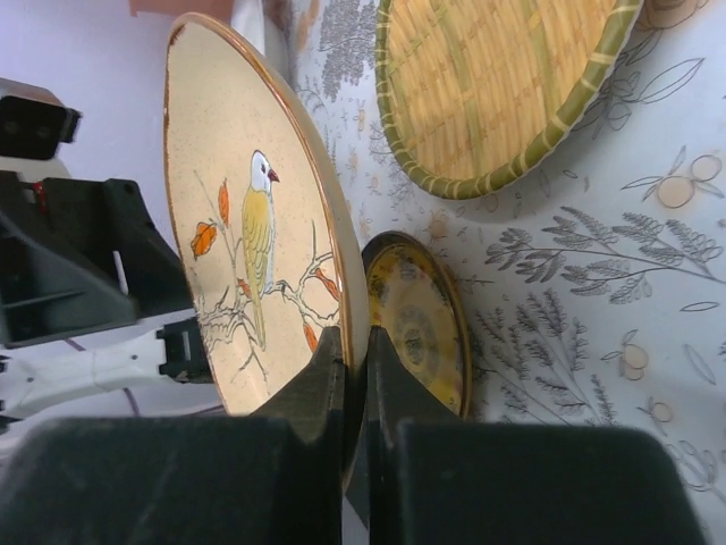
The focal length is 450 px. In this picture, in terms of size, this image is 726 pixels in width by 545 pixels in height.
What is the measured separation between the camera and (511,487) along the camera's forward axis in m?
0.03

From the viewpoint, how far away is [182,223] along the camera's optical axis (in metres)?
0.26

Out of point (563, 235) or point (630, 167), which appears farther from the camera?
point (563, 235)

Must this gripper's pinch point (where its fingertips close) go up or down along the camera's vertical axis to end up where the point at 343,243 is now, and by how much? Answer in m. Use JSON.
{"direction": "up", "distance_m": 0.028}

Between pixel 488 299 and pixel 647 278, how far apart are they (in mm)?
85

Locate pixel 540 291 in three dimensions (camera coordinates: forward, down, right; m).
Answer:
(0.201, 0.006, 0.080)

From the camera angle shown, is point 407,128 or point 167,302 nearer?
point 407,128

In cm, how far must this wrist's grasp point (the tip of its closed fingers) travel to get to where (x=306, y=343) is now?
3.1

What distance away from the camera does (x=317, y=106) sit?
1.452 ft

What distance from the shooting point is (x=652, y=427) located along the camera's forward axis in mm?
158

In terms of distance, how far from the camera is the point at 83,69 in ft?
2.37

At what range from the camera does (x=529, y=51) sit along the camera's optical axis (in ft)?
0.60

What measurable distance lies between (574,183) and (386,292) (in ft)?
0.55

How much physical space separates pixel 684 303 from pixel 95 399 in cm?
88.9

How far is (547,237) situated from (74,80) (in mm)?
822

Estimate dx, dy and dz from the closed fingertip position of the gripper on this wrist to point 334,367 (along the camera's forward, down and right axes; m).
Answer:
(-0.045, 0.002, -0.005)

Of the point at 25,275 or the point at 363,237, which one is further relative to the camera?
the point at 363,237

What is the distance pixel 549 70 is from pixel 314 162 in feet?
0.38

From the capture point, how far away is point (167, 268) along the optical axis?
0.951ft

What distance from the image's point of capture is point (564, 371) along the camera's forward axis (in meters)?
0.19

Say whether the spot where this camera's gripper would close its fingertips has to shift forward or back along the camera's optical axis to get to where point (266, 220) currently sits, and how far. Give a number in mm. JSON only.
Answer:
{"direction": "forward", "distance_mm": 30}

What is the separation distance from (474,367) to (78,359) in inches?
19.82

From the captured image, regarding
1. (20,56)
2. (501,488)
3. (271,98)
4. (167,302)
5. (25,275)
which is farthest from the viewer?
(20,56)

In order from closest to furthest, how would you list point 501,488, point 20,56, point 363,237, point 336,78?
point 501,488, point 363,237, point 336,78, point 20,56

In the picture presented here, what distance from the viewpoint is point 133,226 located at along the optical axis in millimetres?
299

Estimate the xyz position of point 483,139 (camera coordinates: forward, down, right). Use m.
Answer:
(0.207, -0.064, 0.056)

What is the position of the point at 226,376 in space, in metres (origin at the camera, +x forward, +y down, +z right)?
(0.251, 0.056, -0.077)
